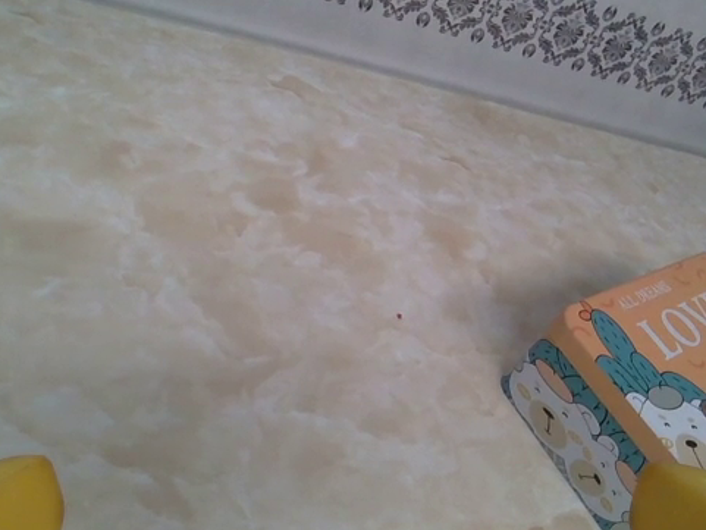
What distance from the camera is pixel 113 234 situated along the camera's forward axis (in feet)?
1.126

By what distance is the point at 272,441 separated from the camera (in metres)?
0.289

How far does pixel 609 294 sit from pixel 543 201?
0.190m

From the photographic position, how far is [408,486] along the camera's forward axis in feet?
0.968

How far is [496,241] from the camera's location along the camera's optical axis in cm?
45.0

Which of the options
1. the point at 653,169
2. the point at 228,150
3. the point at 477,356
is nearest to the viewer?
the point at 477,356

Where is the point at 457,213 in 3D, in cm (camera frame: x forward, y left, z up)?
(45.8, -8.2, 4.0)

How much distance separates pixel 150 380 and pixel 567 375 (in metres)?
0.219

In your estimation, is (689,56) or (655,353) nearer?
(655,353)

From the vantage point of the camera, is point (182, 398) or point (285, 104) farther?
point (285, 104)

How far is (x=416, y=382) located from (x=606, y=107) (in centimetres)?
47.8

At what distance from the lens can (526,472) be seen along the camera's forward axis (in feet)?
1.059

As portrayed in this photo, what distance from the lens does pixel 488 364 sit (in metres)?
0.366

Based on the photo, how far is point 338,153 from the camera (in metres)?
0.461

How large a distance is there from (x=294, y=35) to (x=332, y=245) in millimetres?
279

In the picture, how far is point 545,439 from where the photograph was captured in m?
0.334

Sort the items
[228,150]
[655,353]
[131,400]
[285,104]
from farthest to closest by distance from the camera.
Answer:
[285,104]
[228,150]
[655,353]
[131,400]

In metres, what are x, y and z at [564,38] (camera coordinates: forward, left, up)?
(0.601, -0.217, 0.232)

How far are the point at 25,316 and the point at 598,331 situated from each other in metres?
0.299

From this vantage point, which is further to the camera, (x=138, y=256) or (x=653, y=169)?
(x=653, y=169)

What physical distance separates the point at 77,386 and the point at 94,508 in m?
0.061

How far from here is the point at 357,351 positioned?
13.45 inches

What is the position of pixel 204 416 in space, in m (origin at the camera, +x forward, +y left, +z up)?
(0.286, 0.074, -0.076)
